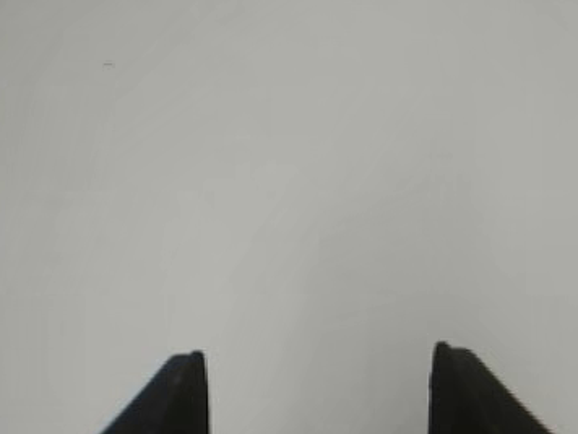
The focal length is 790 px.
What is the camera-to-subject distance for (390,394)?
359mm

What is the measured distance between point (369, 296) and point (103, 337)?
0.417ft

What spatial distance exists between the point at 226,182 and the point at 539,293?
0.562 ft

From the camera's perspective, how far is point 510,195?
0.428 m

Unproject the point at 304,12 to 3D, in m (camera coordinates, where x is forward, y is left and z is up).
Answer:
(0.504, -0.010, 0.128)

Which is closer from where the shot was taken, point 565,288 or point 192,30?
point 565,288

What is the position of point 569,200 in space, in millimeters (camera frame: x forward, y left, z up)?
(428, -152, 9)

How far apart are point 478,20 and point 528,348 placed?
23.0 cm

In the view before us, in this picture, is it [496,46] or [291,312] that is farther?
[496,46]

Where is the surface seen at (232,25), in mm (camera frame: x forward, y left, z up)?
(494, 34, 117)

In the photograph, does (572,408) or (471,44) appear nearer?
(572,408)

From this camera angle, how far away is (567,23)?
51.0cm

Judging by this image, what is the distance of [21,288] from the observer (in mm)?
382

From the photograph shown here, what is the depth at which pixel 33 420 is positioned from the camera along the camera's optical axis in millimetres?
346

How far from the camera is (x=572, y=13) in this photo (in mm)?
515

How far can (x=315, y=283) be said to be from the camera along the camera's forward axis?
0.391 m

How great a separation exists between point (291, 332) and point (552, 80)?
9.23 inches

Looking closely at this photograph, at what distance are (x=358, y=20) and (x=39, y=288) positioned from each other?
0.254m

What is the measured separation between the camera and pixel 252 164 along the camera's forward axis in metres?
0.432

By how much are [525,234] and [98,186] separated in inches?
8.82

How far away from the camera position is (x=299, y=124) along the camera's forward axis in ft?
1.476
